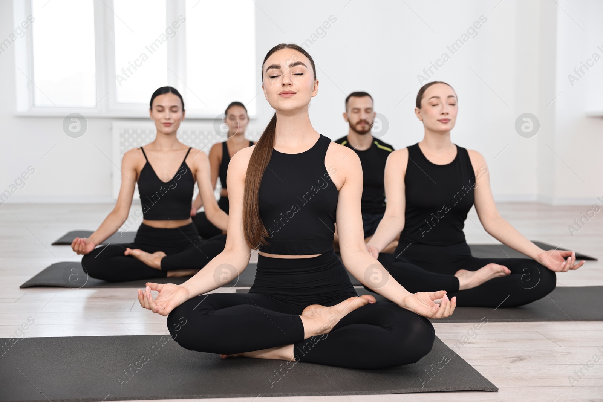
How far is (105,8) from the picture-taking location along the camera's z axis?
18.8ft

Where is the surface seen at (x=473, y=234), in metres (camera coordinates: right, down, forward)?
(1.30, 0.25, 4.17)

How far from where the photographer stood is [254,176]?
160 cm

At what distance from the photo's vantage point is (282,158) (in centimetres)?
165

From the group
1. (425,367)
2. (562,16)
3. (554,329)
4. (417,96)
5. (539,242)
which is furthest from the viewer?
(562,16)

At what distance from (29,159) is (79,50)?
1.26 meters

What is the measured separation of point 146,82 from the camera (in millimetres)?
5906

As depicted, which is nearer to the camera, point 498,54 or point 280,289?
point 280,289

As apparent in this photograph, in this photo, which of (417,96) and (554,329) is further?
(417,96)

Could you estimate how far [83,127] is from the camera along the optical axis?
19.0 feet

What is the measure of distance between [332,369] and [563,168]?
16.7ft

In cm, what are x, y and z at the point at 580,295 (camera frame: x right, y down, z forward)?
(120, 41, 237)

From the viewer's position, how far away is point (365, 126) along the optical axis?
3400 mm

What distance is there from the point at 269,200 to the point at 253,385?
51cm

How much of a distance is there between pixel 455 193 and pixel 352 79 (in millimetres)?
3926

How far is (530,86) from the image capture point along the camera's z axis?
20.0ft

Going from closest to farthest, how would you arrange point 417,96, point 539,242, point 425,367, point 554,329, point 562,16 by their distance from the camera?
point 425,367 < point 554,329 < point 417,96 < point 539,242 < point 562,16

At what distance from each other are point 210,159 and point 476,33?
364 centimetres

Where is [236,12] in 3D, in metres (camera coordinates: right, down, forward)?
(-0.70, -2.02, 5.92)

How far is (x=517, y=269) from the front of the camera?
216 cm

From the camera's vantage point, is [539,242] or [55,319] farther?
[539,242]

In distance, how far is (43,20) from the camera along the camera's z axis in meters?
5.76

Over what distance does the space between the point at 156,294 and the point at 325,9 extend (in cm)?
432
